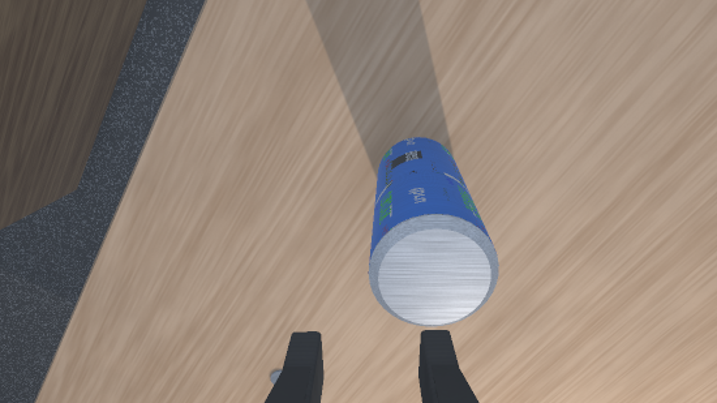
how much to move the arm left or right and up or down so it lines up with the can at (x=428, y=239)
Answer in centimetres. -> 2.2 right; 1.4 up
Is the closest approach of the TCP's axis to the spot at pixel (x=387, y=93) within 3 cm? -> no
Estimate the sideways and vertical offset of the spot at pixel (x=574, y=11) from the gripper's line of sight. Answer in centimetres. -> 11.8 right; 9.6 up
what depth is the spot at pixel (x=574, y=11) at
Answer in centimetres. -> 24.7
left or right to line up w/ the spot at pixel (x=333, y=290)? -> left
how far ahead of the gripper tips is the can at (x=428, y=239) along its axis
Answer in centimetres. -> 4.9
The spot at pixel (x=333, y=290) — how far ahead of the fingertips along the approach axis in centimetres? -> 18.7
